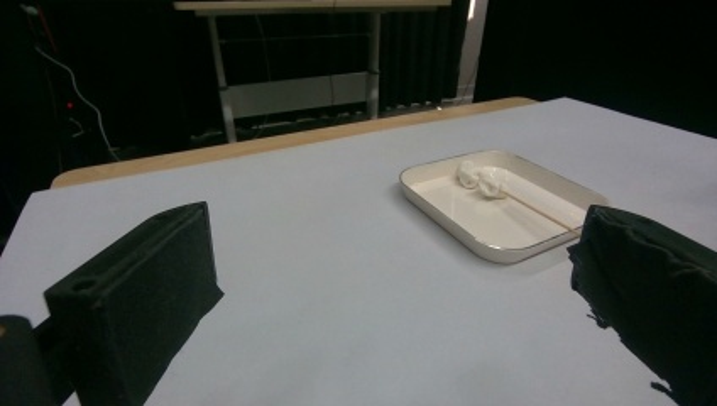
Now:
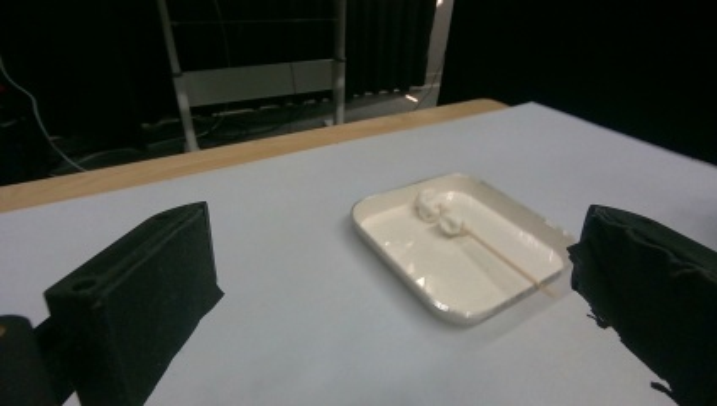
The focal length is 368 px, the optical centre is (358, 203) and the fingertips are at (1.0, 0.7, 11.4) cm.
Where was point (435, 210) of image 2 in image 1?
[475, 177]
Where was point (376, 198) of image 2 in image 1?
[421, 168]
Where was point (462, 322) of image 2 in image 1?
[503, 261]
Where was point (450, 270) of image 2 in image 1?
[491, 224]
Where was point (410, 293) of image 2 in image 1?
[455, 240]
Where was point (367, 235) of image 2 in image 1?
[416, 193]
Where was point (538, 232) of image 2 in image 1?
[571, 195]
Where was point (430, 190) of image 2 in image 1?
[469, 162]
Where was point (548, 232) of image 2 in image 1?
[580, 194]
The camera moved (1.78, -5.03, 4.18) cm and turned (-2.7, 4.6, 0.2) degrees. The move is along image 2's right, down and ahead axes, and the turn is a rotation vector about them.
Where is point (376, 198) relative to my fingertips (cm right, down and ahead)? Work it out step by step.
Same point in image 1: (421, 168)
Lens distortion: small
Without the rotation = (421, 168) rotated by (2.7, -4.6, -0.2) degrees = (391, 151)
Shift in y = 151 - 198 = -47 px
Pixels from centre = 151 - 203 = -52 px
Depth = (focal length × move down - pixels from centre × move ahead) / shift = (368 × (-5.03) - (-52) × 4.18) / (-47) = (-1851.04 - (-217.36)) / (-47) = -1633.68 / (-47) = 34.8 cm
Right of the camera = (x - centre x) × depth / focal length = (376 - 358) × 34.8 / 368 = 1.7 cm
Down from the camera = (y - centre y) × depth / focal length = (198 - 203) × 34.8 / 368 = -0.5 cm
Offset = (right, down, depth) - fingertips = (1.7, -0.5, 34.8) - (1.0, 0.7, 11.4) = (0.7, -1.2, 23.4) cm
Between the fingers? no
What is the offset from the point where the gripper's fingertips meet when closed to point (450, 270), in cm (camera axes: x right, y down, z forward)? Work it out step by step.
Same point in image 1: (491, 224)
Lens distortion: small
Without the rotation = (491, 224) rotated by (2.7, -4.6, -0.2) degrees = (458, 206)
Shift in y = 206 - 270 = -64 px
Pixels from centre = 206 - 203 = 3 px
Depth = (focal length × move down - pixels from centre × move ahead) / shift = (368 × (-5.03) - 3 × 4.18) / (-64) = (-1851.04 - 12.54) / (-64) = -1863.58 / (-64) = 29.1 cm
Right of the camera = (x - centre x) × depth / focal length = (450 - 358) × 29.1 / 368 = 7.3 cm
Down from the camera = (y - centre y) × depth / focal length = (270 - 203) × 29.1 / 368 = 5.3 cm
Offset = (right, down, depth) - fingertips = (7.3, 5.3, 29.1) - (1.0, 0.7, 11.4) = (6.3, 4.6, 17.7) cm
Between the fingers? no
